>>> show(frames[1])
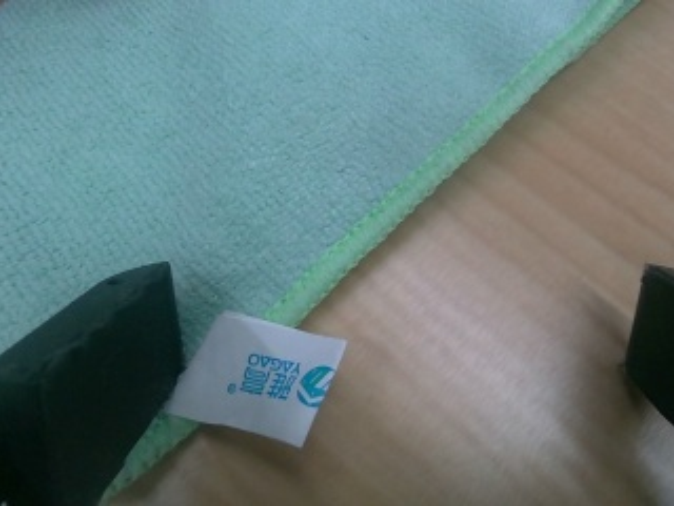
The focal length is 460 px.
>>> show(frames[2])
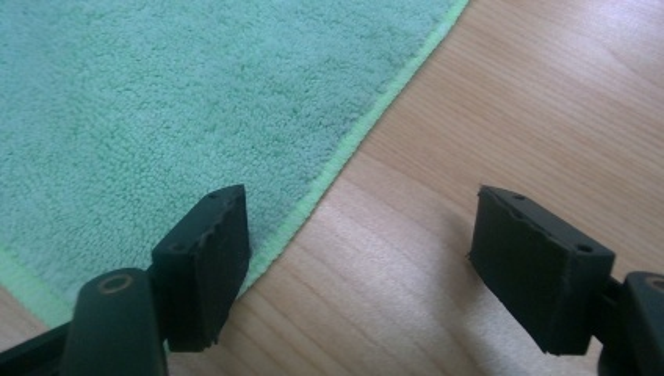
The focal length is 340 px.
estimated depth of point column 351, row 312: 0.101 meters
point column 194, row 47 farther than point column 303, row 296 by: 0.036 meters
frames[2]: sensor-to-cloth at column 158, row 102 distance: 0.129 meters
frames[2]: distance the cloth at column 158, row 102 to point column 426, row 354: 0.127 meters
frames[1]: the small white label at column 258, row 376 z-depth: 0.096 meters
